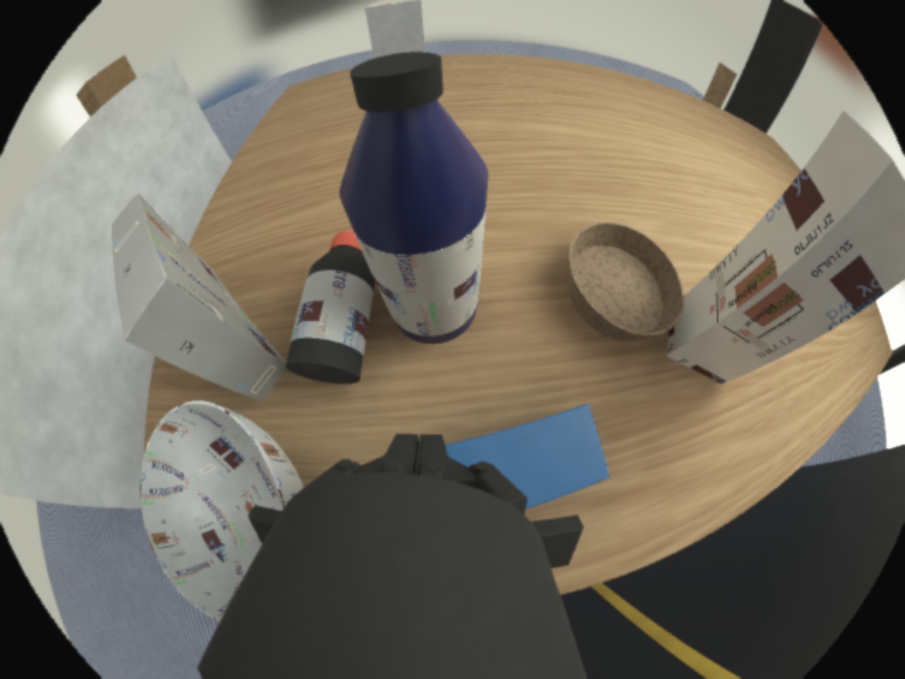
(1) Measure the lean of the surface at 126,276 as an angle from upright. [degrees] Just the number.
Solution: 90
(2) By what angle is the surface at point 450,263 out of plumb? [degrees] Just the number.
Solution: 0
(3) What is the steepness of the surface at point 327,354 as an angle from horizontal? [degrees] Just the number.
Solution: 29
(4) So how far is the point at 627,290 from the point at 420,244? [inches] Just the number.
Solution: 7.4
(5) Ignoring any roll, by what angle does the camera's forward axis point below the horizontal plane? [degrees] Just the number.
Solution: 68
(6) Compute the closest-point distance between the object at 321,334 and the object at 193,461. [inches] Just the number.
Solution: 1.6
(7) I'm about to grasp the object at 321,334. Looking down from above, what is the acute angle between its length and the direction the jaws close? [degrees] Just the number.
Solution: 87
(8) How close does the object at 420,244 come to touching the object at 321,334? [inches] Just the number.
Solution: 0.3
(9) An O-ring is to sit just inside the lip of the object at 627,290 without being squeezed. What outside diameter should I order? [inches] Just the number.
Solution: 3.9
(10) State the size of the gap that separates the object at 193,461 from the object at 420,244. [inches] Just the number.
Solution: 4.1
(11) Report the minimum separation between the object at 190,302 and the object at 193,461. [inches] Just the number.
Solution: 0.6
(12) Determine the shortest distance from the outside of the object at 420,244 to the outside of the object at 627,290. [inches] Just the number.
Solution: 2.6
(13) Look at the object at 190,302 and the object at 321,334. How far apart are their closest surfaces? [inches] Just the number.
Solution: 0.7
